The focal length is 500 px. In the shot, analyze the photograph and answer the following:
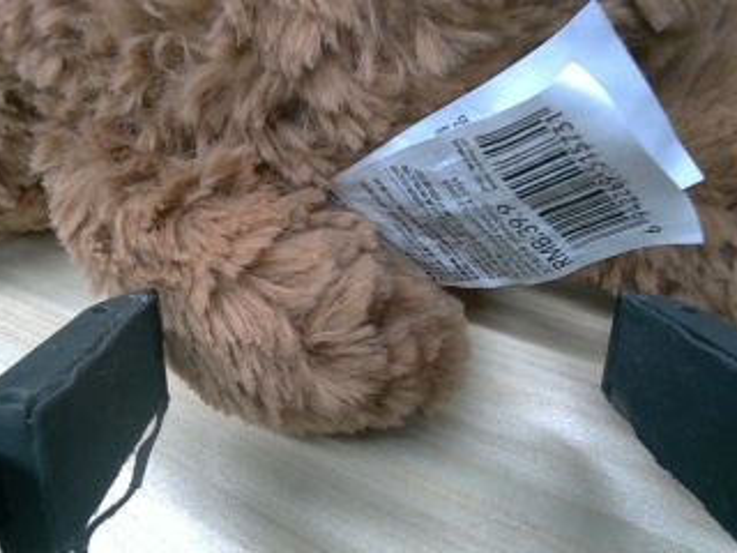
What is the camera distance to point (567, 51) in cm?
6.5

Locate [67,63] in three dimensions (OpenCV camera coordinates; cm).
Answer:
(-6.0, -4.2, 9.5)

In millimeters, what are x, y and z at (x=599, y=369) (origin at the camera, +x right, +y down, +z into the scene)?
(53, 21, 117)

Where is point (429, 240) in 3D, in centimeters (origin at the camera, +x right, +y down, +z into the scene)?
(1.2, -0.7, 9.9)

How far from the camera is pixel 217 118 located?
0.092m

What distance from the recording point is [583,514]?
9.9 centimetres

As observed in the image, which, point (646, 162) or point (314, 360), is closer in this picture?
point (646, 162)

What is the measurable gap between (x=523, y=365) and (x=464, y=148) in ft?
0.205

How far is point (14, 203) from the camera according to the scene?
127mm

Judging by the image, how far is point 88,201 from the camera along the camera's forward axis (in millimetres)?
97

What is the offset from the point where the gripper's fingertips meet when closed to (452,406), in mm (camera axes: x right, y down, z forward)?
(17, 23, 2)

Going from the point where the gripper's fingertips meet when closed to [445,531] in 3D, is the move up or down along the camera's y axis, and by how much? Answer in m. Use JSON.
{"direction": "down", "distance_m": 0.043}

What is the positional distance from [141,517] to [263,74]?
93mm

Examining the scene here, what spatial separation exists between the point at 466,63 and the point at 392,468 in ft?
0.262

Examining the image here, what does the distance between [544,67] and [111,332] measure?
6.9 cm

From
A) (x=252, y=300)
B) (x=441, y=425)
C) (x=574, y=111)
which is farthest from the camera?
(x=441, y=425)

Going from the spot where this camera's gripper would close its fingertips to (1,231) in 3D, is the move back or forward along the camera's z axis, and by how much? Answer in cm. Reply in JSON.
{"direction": "forward", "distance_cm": 2.4}

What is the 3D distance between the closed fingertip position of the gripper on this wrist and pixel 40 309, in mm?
99

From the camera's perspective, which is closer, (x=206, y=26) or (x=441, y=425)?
(x=206, y=26)

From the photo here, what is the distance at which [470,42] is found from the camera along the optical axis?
7.8 centimetres

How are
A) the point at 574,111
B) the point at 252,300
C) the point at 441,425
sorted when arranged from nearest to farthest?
1. the point at 574,111
2. the point at 252,300
3. the point at 441,425

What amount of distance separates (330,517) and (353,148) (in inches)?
2.88

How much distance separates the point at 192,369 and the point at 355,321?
1.31 inches

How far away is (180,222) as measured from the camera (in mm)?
91

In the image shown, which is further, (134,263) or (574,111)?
(134,263)

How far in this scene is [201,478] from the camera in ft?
0.354

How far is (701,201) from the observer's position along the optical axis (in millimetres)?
95
